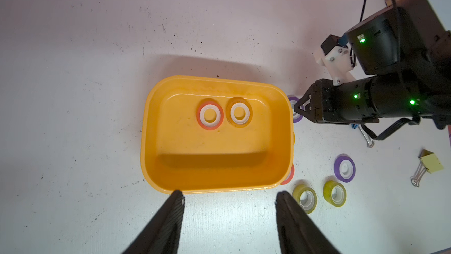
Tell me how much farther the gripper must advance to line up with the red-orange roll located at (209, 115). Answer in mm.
The along-axis distance from the fingertips to the red-orange roll located at (209, 115) works out to 227 mm.
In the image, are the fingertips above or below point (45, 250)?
In the image, the fingertips are above point (45, 250).
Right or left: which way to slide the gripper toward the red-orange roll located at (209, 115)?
The red-orange roll located at (209, 115) lies to the gripper's left.
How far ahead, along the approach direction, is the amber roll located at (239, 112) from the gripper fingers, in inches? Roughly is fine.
Depth-wise, along the approach, the amber roll located at (239, 112) lies in front of the fingers by 9 in.
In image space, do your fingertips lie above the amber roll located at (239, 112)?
No.
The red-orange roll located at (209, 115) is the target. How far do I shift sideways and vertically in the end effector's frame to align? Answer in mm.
Aligning the claw with the red-orange roll located at (209, 115) in the tool frame takes 36 mm left and 82 mm down.
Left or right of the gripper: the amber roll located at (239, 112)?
With the gripper as reference, the amber roll located at (239, 112) sits to the right.
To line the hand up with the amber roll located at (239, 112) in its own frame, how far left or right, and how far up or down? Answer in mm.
To line the gripper up with the amber roll located at (239, 112) in its own frame, it should move 22 mm right and 85 mm down.
